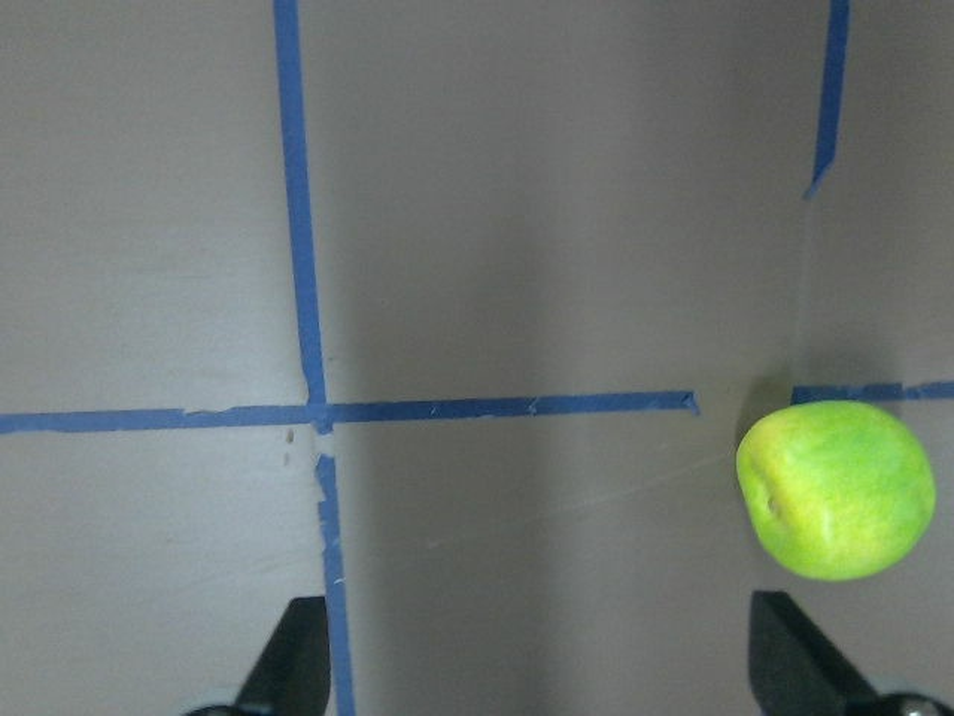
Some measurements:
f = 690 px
<question>Looking at the image, is the apple located at x=836, y=481 situated on the gripper's left or right? Reply in plain English.</question>
<answer>To center on the apple located at x=836, y=481, the arm must translate right.</answer>
<question>What's the forward offset of the apple located at x=836, y=481 from the fingertips along the tool axis, in cm? Reply in plain English.</question>
<answer>The apple located at x=836, y=481 lies ahead of the gripper tips, along the gripper axis, by 13.5 cm.</answer>
